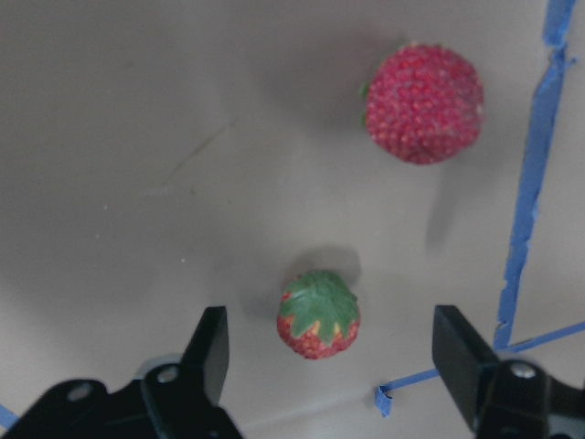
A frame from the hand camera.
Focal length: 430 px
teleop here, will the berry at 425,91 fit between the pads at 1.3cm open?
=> no
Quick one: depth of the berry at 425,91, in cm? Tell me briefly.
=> From where the picture was taken, the berry at 425,91 is about 10.3cm away.
